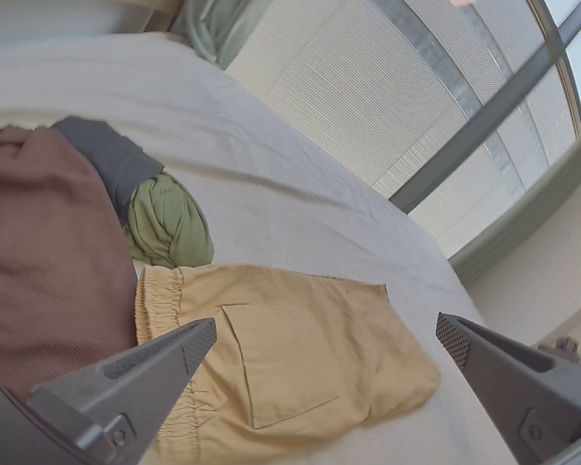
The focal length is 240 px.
### If I'm looking through this camera, how far away is the spot at pixel column 117, row 194?
a. 11.4 centimeters
b. 21.7 centimeters
b.

### camera distance: the spot at pixel column 330, row 41 less than the spot at pixel column 531, row 184?
a. Yes
b. No
a.

### How far does the spot at pixel column 447, row 134 lie from the point of view of this shot?
a. 76.9 centimeters
b. 117.0 centimeters
b.

### How far into the scene is the spot at pixel column 348, row 50, counting from the camera?
a. 22.4 centimeters
b. 91.7 centimeters
c. 45.4 centimeters
d. 185.5 centimeters
b.

### Looking at this photo, what's the depth of the spot at pixel column 283, row 325?
a. 57.9 centimeters
b. 125.0 centimeters
c. 26.8 centimeters
c.

### If you stretched a string from the spot at pixel column 283, row 325 straight to the spot at pixel column 292, row 216, how long would it be?
a. 40.2 centimeters
b. 92.9 centimeters
c. 61.1 centimeters
d. 26.4 centimeters
d.

